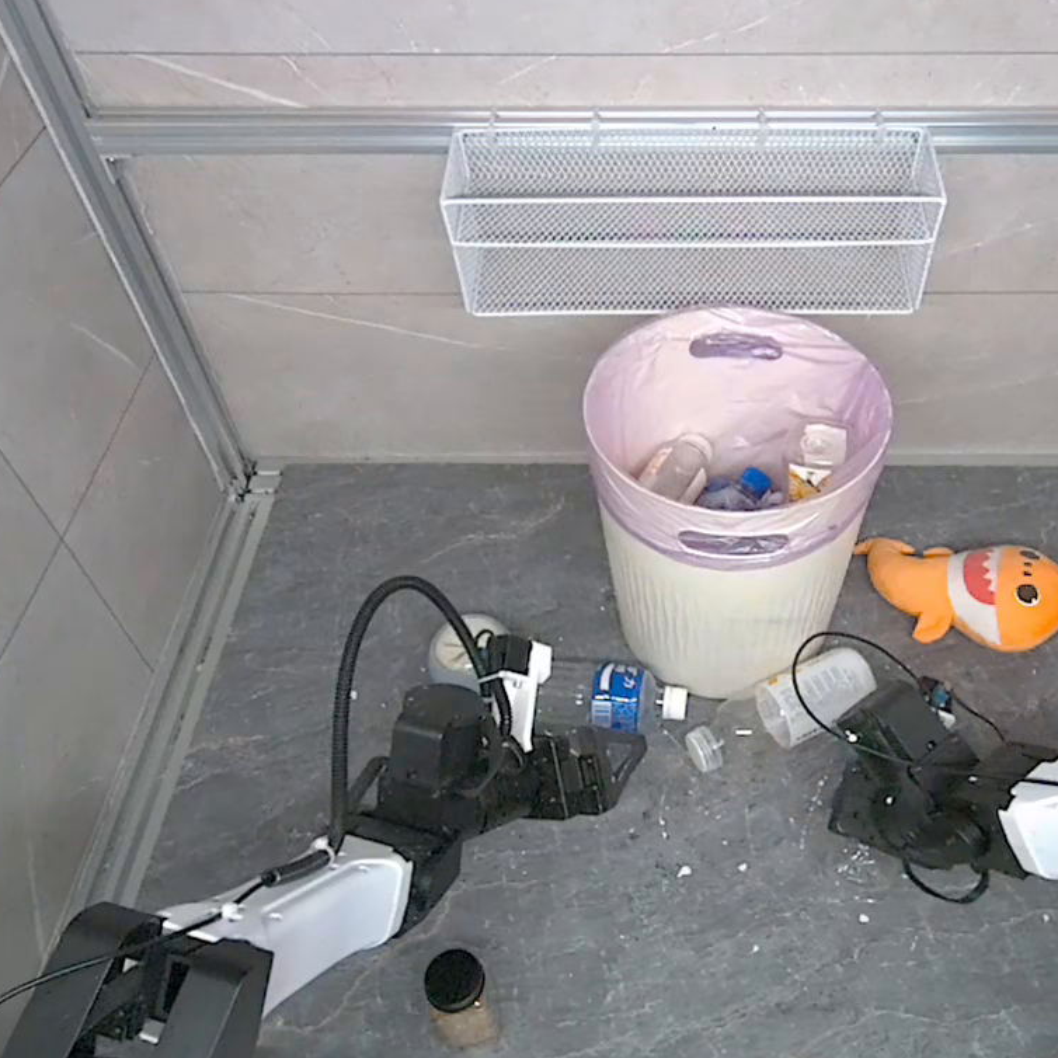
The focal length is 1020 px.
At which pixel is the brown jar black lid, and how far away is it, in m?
(455, 985), 0.758 m
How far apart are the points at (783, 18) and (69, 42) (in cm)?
61.4
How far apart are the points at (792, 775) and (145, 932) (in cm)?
61.3
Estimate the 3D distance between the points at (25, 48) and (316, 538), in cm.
52.7
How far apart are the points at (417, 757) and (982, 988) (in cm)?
51.3
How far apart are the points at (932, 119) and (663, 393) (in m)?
0.345
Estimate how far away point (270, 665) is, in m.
1.054
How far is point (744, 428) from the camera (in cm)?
103.5
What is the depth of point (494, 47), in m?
0.887
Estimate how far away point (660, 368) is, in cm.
95.8
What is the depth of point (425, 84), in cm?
90.5
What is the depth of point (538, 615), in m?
1.092
